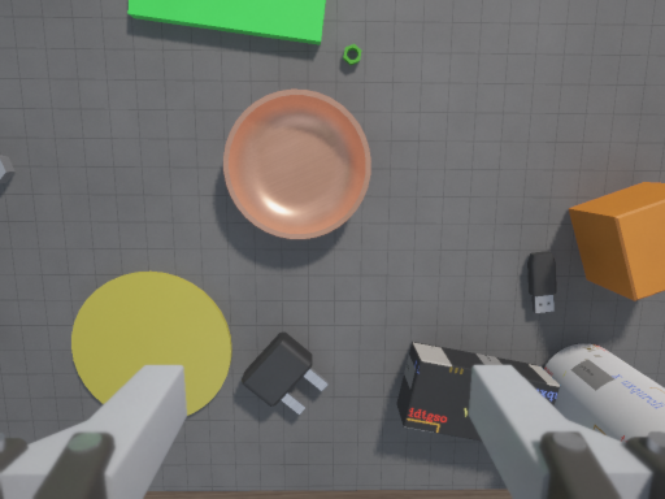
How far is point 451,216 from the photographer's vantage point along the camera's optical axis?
0.943ft

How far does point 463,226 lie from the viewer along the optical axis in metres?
0.29

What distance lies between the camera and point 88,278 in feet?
0.95

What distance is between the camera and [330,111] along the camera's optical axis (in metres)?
0.26

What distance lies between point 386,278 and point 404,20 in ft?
0.51

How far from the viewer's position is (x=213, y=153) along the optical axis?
27.8 centimetres

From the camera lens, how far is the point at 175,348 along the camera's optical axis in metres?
0.30

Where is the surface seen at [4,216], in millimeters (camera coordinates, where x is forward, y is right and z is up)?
(283, -202, 20)

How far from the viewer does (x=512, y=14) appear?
266 millimetres

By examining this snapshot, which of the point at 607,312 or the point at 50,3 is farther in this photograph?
the point at 607,312

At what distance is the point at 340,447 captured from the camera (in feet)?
1.03

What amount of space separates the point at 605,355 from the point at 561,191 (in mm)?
104

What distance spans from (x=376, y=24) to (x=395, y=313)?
6.94 inches

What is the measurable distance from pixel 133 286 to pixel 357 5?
0.22 metres

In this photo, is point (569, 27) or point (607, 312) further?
point (607, 312)

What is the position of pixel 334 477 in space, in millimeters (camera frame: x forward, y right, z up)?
(320, 1, -159)
